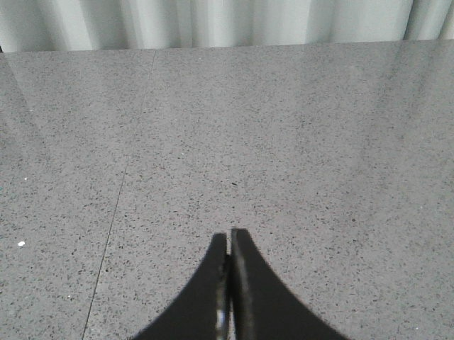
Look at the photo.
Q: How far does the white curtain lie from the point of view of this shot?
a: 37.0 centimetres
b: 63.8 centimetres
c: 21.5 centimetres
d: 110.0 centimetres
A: b
